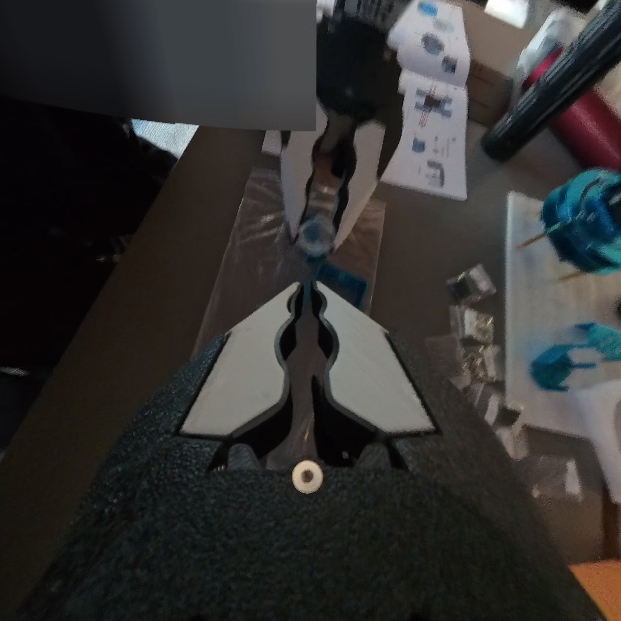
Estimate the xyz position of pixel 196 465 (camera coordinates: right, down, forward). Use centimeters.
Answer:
(-2.5, 3.4, 5.7)

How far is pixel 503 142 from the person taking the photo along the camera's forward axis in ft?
1.22

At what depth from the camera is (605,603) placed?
217 mm

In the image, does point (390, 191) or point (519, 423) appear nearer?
point (519, 423)

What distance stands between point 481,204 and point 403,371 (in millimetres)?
395

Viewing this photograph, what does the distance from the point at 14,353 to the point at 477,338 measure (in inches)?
21.60

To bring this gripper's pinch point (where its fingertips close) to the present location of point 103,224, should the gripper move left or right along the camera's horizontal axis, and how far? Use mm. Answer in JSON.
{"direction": "left", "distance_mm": 249}

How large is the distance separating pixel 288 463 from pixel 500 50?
0.74 metres

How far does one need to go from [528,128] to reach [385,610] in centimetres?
50.2

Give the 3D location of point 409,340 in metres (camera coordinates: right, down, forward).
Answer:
(0.113, 0.034, 0.299)

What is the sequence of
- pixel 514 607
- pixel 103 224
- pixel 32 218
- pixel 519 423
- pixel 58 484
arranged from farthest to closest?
pixel 103 224 > pixel 519 423 > pixel 32 218 > pixel 58 484 > pixel 514 607

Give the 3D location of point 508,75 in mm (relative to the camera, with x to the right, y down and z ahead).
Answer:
(340, -404, 448)

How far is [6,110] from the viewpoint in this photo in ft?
0.69

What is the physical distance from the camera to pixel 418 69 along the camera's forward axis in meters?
0.41

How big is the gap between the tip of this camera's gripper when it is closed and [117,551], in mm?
126

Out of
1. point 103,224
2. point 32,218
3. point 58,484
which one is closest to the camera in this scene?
point 58,484

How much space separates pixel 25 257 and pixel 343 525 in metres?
0.36

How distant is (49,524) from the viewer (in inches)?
8.28

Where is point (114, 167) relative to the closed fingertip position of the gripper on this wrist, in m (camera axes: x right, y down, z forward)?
(-0.237, -0.159, 0.165)

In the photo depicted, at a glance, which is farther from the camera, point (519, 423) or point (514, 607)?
point (519, 423)

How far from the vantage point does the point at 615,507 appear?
11.28 inches

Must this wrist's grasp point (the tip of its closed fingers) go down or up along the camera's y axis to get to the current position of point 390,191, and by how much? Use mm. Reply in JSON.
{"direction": "up", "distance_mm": 144}

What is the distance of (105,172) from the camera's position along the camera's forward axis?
30.7 cm

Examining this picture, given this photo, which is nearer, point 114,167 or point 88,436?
point 88,436

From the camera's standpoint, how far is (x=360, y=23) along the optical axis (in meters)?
0.19

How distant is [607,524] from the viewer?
0.28 m

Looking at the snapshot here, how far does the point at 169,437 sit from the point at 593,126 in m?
0.62
